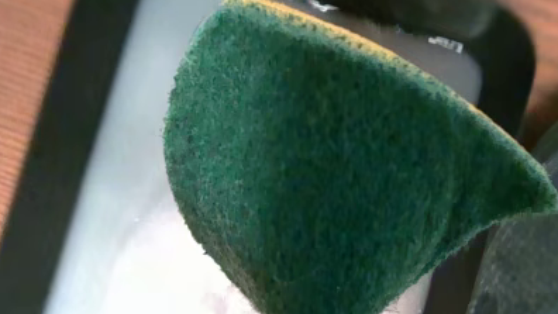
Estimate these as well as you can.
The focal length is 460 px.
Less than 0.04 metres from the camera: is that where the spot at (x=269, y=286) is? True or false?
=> false
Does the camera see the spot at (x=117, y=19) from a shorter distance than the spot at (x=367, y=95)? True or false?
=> false
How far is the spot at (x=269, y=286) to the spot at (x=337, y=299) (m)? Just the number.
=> 0.011
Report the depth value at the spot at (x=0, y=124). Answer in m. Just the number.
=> 0.230
